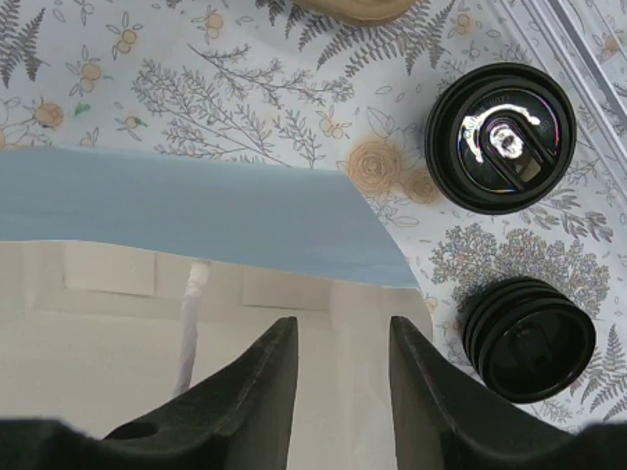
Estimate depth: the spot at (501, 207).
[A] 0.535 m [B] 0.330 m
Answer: [B] 0.330 m
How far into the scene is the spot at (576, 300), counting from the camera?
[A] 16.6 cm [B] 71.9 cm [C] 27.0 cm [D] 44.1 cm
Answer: [D] 44.1 cm
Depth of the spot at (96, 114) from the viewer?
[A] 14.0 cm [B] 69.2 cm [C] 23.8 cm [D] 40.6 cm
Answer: [D] 40.6 cm
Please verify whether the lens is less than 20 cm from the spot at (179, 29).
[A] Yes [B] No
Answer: [B] No
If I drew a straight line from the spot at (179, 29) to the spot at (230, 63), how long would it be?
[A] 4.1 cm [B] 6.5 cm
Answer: [A] 4.1 cm
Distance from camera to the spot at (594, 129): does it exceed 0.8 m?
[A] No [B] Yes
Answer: [A] No
